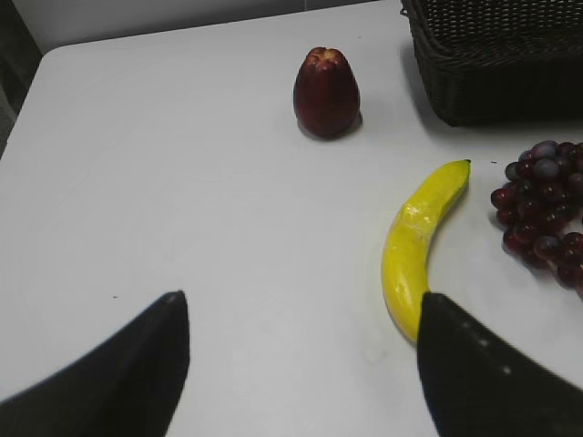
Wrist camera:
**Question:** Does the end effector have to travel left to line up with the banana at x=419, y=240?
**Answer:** nope

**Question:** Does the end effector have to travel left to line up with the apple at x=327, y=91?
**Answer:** nope

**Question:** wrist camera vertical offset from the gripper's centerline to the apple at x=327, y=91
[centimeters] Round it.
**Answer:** up: 2 cm

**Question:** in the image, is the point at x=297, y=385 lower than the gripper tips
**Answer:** yep

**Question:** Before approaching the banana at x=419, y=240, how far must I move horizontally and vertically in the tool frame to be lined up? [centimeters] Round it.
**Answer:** right: 10 cm; down: 8 cm

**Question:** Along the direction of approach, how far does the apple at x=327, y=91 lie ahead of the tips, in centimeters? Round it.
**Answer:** 34 cm

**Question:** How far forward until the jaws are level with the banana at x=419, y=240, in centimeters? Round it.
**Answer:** 22 cm

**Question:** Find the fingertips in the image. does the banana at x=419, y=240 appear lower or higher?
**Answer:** higher

